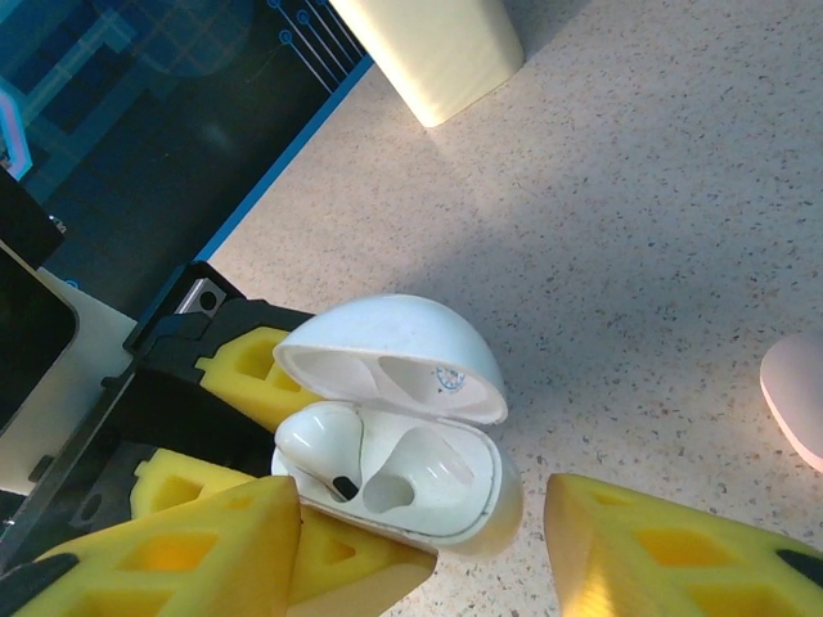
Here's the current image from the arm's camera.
Question: Looking across the image horizontally, which side of the gripper fingers is the earbud on?
Answer: Left.

Question: Would the lid come within reach after the fingertips travel 20 mm straight toward it?
Answer: No.

Question: down or up in the image to keep the gripper away from the earbud?
Answer: Down.

